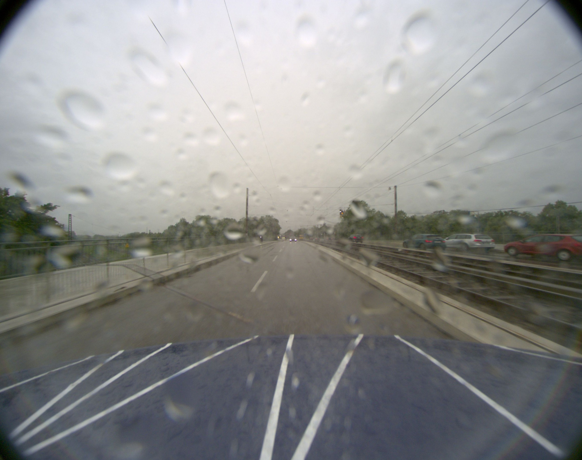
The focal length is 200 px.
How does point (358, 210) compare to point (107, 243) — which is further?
point (358, 210)

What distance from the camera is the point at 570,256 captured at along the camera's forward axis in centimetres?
1042

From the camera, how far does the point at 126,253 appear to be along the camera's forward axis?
11.1 metres

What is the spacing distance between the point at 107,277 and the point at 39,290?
160cm

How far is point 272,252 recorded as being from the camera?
57.7 feet

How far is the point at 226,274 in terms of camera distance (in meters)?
8.41

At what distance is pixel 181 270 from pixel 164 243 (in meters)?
7.31

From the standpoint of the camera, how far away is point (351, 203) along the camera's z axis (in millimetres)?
77208

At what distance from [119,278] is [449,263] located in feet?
45.6

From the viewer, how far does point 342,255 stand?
11.9 m

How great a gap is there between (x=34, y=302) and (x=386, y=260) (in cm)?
1255

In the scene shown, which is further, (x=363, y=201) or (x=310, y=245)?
(x=363, y=201)

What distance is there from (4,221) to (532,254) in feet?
134

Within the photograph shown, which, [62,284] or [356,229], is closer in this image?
[62,284]

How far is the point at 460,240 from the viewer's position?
17.3m

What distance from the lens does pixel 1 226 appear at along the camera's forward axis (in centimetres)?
1861

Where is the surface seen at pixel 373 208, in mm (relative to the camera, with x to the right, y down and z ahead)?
(29562, -8723, 73869)

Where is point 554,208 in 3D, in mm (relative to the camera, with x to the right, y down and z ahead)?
(68043, -6207, 53006)

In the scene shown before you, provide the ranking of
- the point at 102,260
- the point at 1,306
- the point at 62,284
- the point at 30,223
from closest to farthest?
the point at 1,306 < the point at 62,284 < the point at 102,260 < the point at 30,223

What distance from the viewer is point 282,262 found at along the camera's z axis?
1128 centimetres

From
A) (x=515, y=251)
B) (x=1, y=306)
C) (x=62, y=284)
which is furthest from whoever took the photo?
(x=515, y=251)

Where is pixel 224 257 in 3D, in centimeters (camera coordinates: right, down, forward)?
(-435, 164, 1307)

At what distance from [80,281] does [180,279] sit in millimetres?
2955
